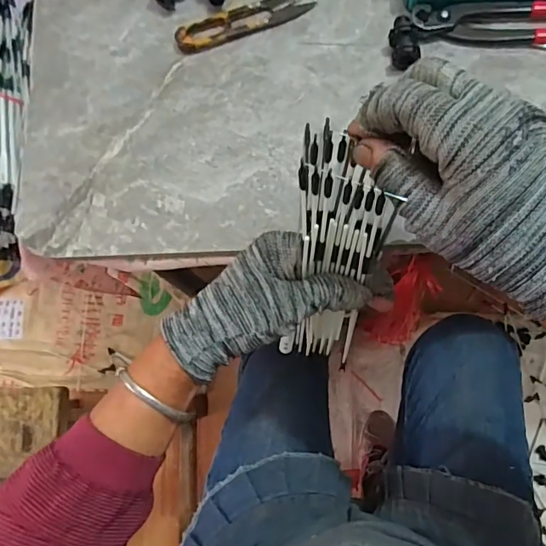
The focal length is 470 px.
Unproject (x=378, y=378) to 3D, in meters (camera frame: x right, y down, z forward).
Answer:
(0.258, 0.255, 1.088)

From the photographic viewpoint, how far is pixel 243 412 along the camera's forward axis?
56.8 centimetres

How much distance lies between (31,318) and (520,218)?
1287 mm

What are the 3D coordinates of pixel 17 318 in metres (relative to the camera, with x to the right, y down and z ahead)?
(-0.615, 0.125, 1.284)

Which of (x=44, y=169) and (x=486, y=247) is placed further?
(x=44, y=169)

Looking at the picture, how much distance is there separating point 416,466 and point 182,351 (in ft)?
1.073

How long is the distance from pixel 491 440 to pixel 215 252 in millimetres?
332

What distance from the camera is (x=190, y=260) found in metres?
0.400

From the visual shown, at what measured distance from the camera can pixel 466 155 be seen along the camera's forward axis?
203 millimetres

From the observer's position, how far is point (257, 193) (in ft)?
1.297

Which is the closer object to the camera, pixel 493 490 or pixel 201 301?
pixel 201 301

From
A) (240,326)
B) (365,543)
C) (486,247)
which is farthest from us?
(365,543)

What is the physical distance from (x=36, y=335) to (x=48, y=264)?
35.74 inches

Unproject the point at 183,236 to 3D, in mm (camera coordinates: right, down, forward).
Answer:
(-66, -25, 394)

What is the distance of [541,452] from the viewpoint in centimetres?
96.7

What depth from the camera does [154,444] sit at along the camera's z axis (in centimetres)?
30.9

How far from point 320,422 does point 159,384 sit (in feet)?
1.056

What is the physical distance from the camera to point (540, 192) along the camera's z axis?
208 mm

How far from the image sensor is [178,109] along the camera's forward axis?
16.86 inches

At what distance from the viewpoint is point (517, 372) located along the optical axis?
51.7 cm

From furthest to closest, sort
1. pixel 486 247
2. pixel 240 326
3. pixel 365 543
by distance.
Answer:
pixel 365 543, pixel 240 326, pixel 486 247

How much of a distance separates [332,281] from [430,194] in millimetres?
104
